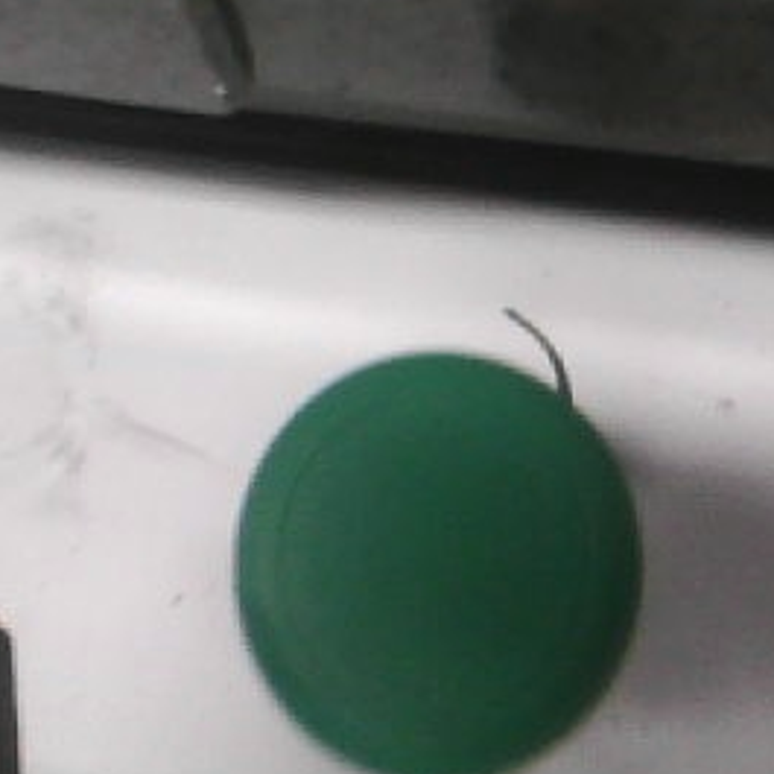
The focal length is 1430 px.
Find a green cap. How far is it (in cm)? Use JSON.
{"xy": [439, 565], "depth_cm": 13.4}
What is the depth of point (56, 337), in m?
0.221
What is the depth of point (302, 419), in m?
0.140
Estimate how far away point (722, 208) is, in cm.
22.2
